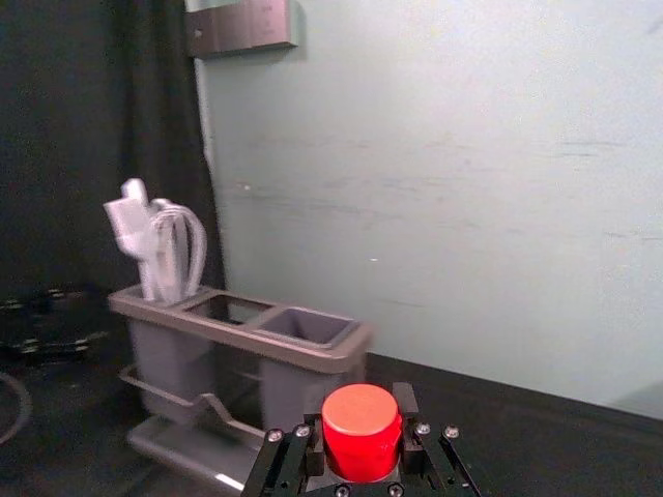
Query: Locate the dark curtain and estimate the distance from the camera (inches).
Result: 155,124, 36.1 inches
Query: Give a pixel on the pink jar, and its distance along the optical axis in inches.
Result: Can't see any pink jar.
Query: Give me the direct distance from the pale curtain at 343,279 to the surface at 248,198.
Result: Pale curtain not visible.
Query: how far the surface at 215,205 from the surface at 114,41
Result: 15.9 inches.
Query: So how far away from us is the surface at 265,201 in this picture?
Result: 38.5 inches.
